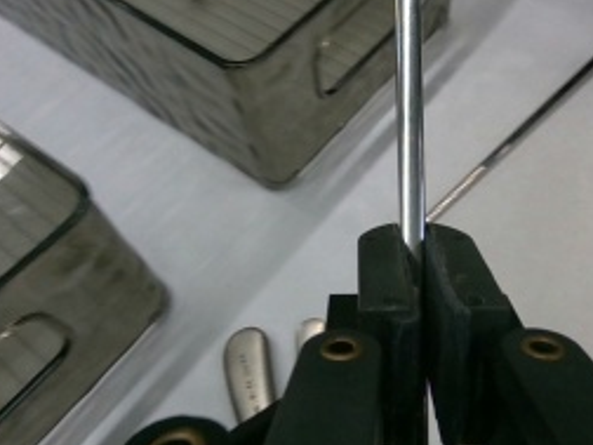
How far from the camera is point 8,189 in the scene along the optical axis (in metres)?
0.26

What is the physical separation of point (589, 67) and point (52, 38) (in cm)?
28.1

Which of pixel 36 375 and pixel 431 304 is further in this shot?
pixel 36 375

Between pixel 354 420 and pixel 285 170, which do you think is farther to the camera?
pixel 285 170

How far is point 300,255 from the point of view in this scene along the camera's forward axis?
0.723 feet

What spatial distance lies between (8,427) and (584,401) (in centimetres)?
18.0

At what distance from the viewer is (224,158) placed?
247 mm

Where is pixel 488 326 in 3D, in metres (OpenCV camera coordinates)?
(0.028, 0.015, 0.072)

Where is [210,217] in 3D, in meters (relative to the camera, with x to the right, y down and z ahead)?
(-0.037, -0.002, 0.236)

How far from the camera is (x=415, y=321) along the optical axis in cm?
7.6

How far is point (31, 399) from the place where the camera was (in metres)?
0.18

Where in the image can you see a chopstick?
[408, 90]

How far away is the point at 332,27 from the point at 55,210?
148 mm

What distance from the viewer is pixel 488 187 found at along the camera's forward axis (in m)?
0.22

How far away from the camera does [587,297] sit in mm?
190

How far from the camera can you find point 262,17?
29.6 centimetres

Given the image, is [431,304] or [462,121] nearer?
[431,304]

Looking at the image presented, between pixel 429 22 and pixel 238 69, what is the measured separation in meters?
0.14
